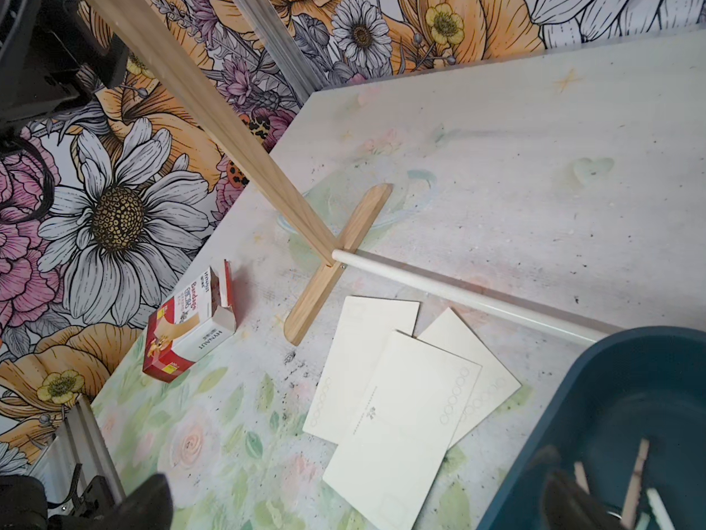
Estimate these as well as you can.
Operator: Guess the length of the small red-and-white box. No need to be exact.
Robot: Probably 157 millimeters.
